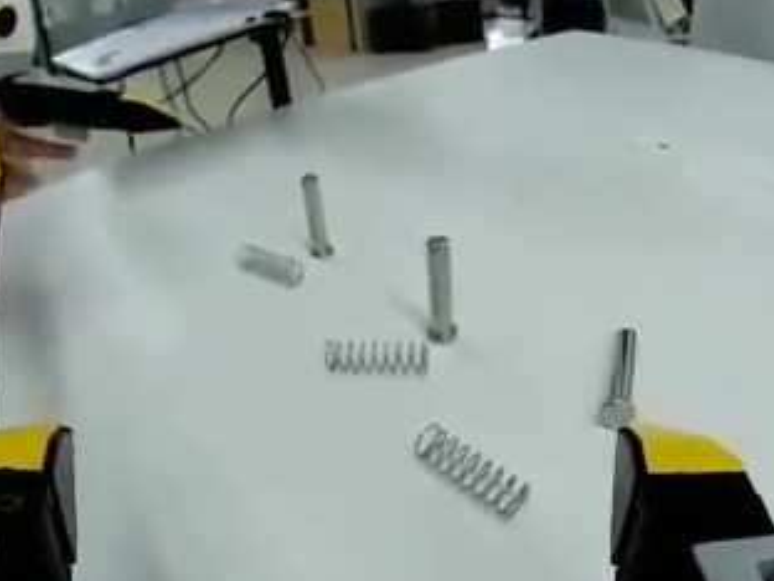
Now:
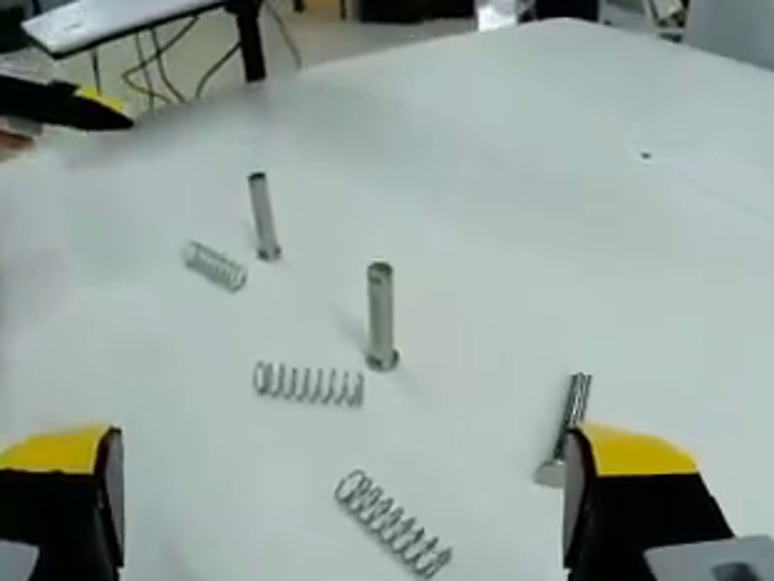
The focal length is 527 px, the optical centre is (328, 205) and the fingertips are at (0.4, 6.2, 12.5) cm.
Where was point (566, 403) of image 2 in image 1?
[617, 356]
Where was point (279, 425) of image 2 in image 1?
[349, 397]
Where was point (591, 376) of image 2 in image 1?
[636, 332]
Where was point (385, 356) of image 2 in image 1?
[445, 329]
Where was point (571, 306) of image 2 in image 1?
[611, 276]
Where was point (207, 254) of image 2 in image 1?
[262, 255]
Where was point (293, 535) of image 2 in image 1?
[376, 490]
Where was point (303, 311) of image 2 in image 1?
[361, 298]
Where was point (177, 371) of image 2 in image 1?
[245, 358]
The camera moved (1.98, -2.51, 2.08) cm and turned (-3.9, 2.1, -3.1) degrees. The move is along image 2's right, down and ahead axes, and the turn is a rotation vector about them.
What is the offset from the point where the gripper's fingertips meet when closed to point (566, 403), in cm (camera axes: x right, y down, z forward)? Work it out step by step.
In image 1: (617, 356)
Lens distortion: noticeable, but triangulation still works here
Without the rotation = (617, 356) rotated by (3.9, -2.1, 3.1) degrees = (580, 330)
Parallax in y = 330 - 403 = -73 px
Pixels from centre = 330 - 205 = 125 px
Depth = (focal length * move down - pixels from centre * move ahead) / parallax = (527 * (-2.51) - 125 * 2.08) / (-73) = (-1322.77 - 260) / (-73) = -1582.77 / (-73) = 21.7 cm
Right of the camera: about 11.2 cm
Down from the camera: about 9.3 cm
From the fingertips = (right, down, depth) - fingertips = (11.2, 9.3, 21.7) - (0.4, 6.2, 12.5) = (10.8, 3.1, 9.2) cm
Between the fingers? no
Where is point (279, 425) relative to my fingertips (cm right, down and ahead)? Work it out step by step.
In image 1: (349, 397)
Lens distortion: too large to triangulate
Depth by eye: about 22.4 cm
Right of the camera: about -2.2 cm
Down from the camera: about 10.0 cm
From the fingertips = (right, down, depth) - fingertips = (-2.2, 10.0, 22.4) - (0.4, 6.2, 12.5) = (-2.6, 3.8, 9.9) cm
Between the fingers? no
